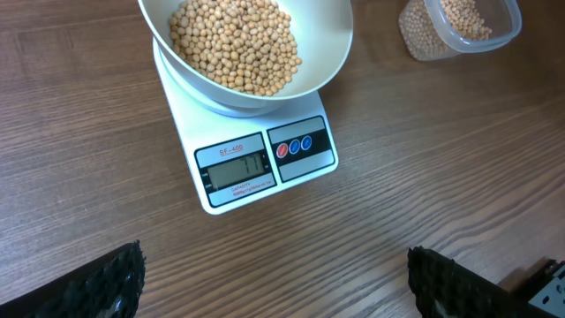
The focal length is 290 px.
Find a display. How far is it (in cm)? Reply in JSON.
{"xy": [236, 170], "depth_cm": 26.9}
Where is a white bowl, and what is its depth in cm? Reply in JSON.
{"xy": [322, 17], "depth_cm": 26.5}
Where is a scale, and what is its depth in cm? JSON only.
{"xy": [259, 150], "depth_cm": 28.0}
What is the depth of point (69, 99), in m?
0.246
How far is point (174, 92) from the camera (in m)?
0.255
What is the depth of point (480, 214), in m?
0.399
